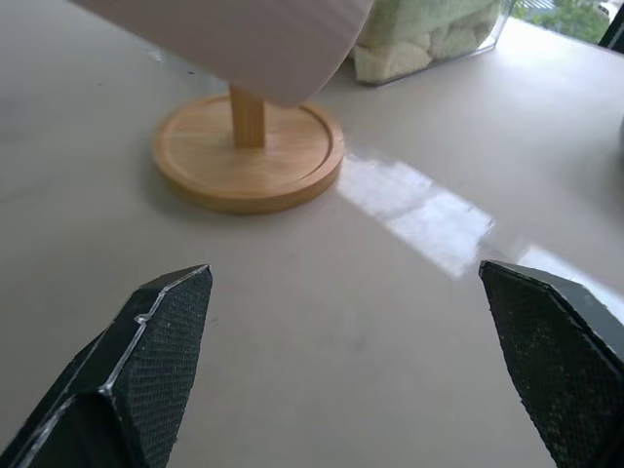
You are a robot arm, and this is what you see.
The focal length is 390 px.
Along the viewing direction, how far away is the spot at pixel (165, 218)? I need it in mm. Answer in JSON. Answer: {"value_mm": 216}
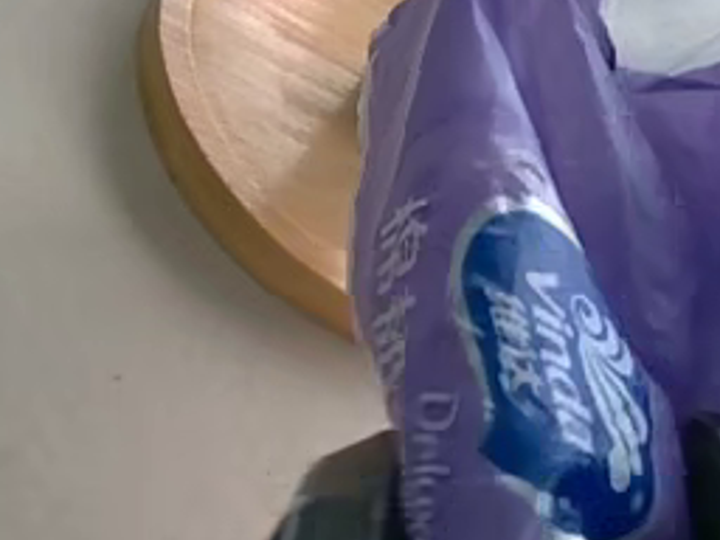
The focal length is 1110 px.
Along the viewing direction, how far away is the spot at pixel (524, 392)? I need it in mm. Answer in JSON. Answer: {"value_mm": 70}
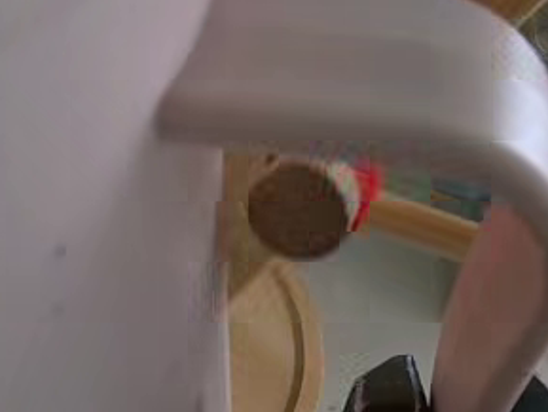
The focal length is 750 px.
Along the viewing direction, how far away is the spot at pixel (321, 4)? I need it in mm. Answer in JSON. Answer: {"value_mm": 63}
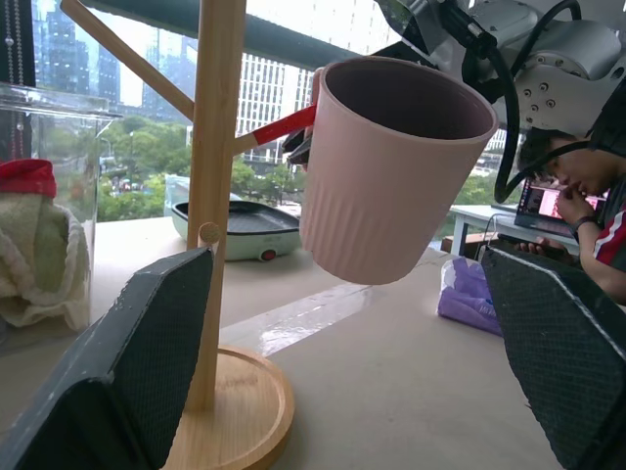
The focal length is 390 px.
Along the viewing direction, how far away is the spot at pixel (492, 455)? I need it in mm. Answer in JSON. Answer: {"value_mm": 242}
